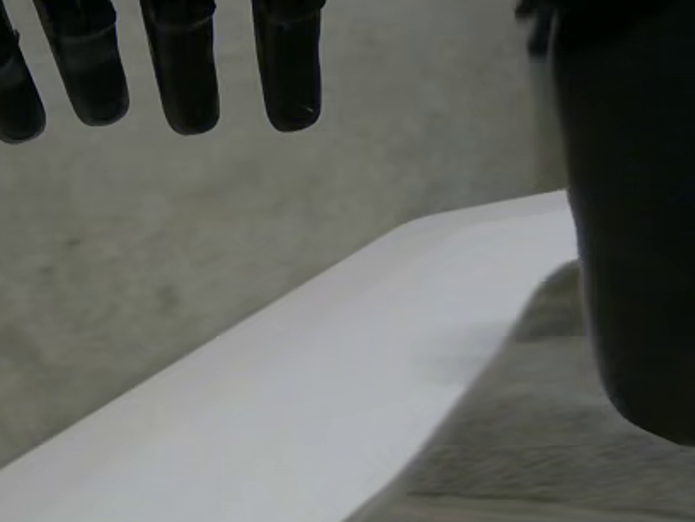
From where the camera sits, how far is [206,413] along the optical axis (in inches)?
21.78

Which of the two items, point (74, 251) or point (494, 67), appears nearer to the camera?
point (74, 251)

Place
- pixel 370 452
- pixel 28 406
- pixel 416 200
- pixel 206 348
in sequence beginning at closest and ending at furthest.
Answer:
pixel 370 452
pixel 28 406
pixel 206 348
pixel 416 200

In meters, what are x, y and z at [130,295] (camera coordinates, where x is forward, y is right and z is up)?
(0.719, -0.239, -0.038)

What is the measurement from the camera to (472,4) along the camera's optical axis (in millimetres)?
1254

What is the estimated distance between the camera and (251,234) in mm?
848

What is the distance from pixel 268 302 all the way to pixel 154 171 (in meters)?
0.22

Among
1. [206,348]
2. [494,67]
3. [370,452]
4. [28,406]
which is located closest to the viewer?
[370,452]

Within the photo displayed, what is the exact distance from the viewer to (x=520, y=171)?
1.32 meters

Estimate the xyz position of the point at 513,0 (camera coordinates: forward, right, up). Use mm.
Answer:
(1356, 318, 499)

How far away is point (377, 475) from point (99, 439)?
0.33 m

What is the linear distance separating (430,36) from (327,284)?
20.98 inches

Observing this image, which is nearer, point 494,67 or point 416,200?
point 416,200

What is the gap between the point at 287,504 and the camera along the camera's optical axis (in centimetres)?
37.1

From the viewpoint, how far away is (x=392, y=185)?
1052 mm

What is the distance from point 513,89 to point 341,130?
49.4 cm

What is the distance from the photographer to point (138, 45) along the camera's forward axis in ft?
2.49

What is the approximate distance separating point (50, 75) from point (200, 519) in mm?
504

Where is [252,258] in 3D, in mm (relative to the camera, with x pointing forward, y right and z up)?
(846, -121, 2)

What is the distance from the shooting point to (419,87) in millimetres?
1124

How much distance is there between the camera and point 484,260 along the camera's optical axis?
0.69 metres

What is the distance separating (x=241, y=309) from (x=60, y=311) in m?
0.23

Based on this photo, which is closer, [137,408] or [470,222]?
[137,408]
